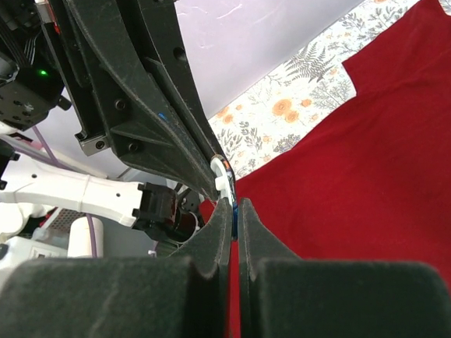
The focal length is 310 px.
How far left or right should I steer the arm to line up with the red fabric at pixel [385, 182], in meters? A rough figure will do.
Right by 0.21m
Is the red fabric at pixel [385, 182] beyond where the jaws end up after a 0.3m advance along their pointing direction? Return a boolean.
False
